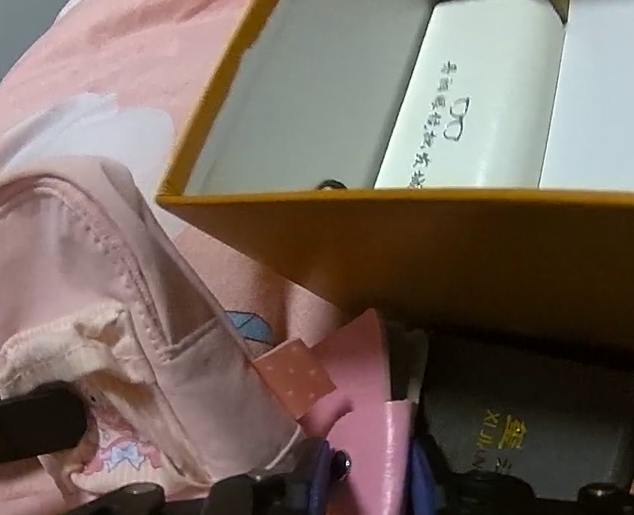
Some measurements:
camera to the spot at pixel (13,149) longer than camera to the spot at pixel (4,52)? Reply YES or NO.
NO

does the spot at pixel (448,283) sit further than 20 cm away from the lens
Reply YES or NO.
NO

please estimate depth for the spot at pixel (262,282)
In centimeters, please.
approximately 20.4 cm

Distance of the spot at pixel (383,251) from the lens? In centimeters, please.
approximately 13.5 cm

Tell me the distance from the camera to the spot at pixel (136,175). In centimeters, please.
approximately 21.8 cm

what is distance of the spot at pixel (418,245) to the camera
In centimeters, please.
approximately 12.4 cm

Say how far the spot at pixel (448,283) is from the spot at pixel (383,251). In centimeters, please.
approximately 1.9 cm

